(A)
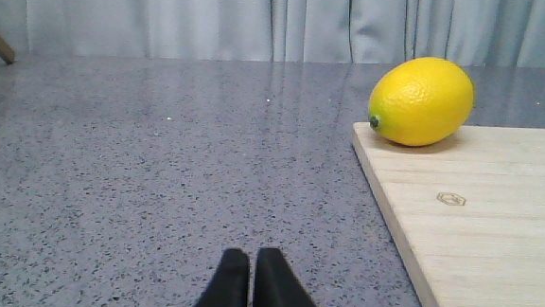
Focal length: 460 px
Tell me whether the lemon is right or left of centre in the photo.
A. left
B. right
B
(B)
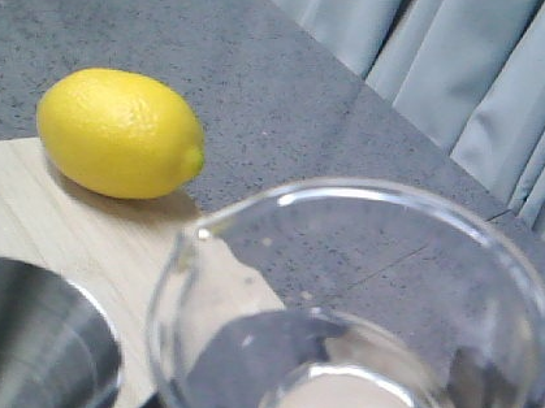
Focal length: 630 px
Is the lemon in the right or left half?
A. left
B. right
A
